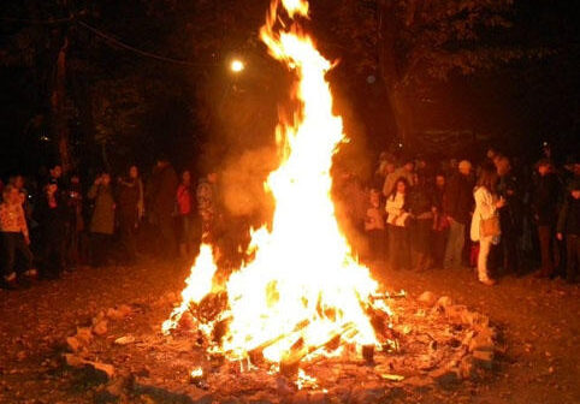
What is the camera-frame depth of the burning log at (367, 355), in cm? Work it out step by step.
Edges: (368, 344), (368, 365)
True size parallel to the image plane ≈ 22.7 cm
Size in pixels = 365 − 344 = 21 px
Focal length ≈ 650 px
Depth = focal length × true size / size in pixels = 650 × 22.7 / 21 = 702.6 cm
